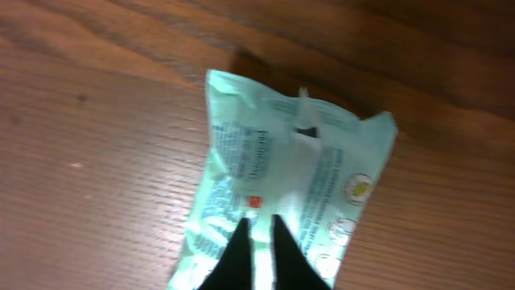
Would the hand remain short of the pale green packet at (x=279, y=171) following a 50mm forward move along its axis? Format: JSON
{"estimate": false}
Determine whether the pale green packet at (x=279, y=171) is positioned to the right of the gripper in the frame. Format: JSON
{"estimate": true}
